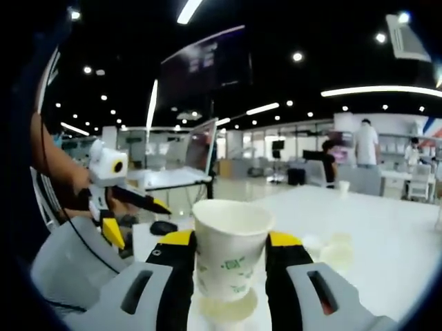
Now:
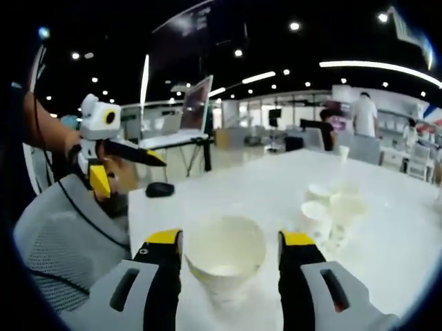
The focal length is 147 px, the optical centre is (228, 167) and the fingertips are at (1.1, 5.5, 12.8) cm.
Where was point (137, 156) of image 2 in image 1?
[144, 204]
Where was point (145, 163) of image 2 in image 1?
[152, 210]
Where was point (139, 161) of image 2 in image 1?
[146, 208]
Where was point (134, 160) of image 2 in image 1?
[141, 206]
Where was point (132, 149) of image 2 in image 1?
[139, 196]
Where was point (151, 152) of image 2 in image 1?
[157, 199]
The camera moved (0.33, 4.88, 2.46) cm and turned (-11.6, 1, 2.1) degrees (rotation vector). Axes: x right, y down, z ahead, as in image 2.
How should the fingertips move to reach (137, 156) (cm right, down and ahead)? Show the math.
Match in image 1: (144, 204)
Lens distortion: too large to triangulate
Depth by eye ~ 25.6 cm
Right of the camera ~ -18.3 cm
Down from the camera ~ -2.2 cm
From the fingertips = (right, down, depth) - fingertips = (-18.3, -2.2, 25.6) - (1.1, 5.5, 12.8) = (-19.4, -7.7, 12.8) cm
Between the fingers? no
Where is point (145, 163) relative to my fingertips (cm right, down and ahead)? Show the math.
Match in image 1: (152, 210)
Lens distortion: too large to triangulate
Depth by eye ~ 26.8 cm
Right of the camera ~ -17.1 cm
Down from the camera ~ -1.0 cm
From the fingertips = (right, down, depth) - fingertips = (-17.1, -1.0, 26.8) - (1.1, 5.5, 12.8) = (-18.2, -6.5, 14.0) cm
Between the fingers? no
